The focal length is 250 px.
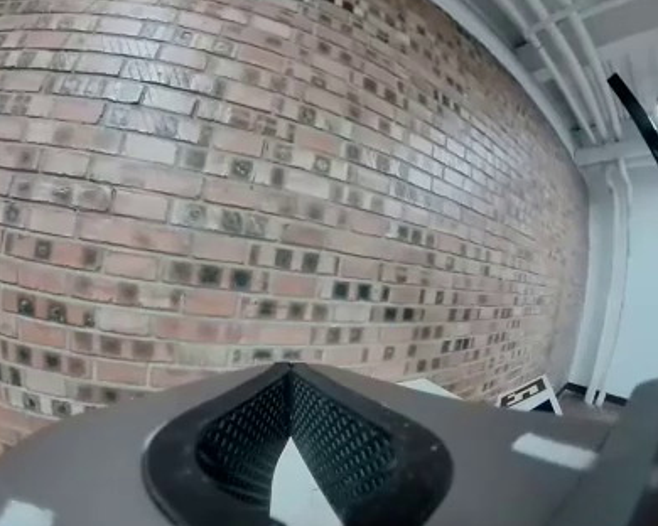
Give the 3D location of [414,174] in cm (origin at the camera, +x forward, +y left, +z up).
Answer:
(76.7, -27.2, 27.3)

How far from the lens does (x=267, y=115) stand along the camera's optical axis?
0.53m

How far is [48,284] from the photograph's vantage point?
32.1 centimetres

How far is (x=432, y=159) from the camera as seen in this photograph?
0.81 m

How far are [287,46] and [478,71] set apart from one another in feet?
3.33

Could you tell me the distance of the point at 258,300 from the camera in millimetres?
555

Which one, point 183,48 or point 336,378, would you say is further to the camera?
point 183,48

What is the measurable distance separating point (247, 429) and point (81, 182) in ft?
1.86

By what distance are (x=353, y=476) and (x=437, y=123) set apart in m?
1.01

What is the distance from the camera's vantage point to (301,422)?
99mm

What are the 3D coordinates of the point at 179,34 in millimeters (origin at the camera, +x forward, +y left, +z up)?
(396, 328, 541)

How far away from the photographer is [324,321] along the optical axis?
25.40 inches

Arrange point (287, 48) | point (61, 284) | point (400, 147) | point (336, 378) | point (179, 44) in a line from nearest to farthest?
point (336, 378), point (61, 284), point (179, 44), point (287, 48), point (400, 147)

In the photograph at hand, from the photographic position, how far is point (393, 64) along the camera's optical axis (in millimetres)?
712

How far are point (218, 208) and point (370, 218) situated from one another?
1.305ft

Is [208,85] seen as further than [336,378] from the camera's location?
Yes

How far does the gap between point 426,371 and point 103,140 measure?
1.14m

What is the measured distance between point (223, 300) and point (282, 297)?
0.14 meters

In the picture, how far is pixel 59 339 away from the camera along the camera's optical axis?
33.8cm

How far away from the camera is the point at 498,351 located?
116.2 centimetres

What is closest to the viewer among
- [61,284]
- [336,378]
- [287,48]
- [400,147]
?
[336,378]

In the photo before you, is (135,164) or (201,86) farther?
(201,86)

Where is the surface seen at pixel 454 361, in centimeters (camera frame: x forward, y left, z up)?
(96.0, -50.5, -39.0)
